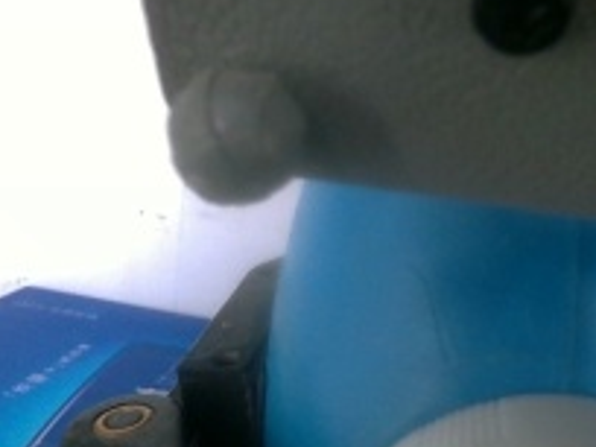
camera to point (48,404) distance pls Close to 11.0 in.
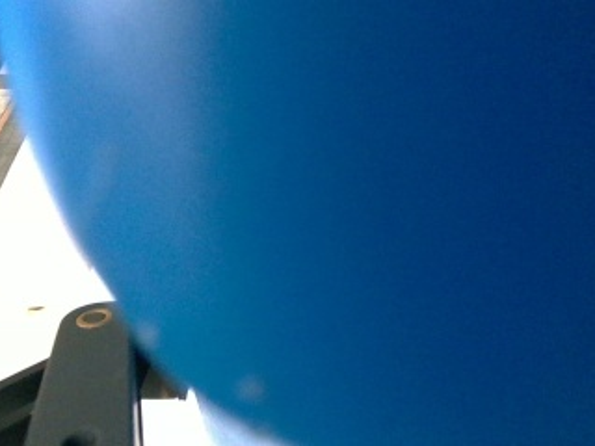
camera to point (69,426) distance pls Close to 2.2 in.
